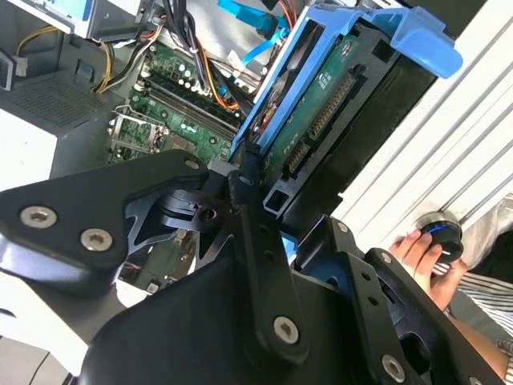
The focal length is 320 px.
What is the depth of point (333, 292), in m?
0.09
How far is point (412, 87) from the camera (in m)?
0.11
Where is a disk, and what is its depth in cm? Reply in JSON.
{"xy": [321, 88], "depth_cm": 12.6}
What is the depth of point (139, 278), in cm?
39.9
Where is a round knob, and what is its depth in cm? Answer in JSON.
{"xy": [441, 233], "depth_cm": 46.6}
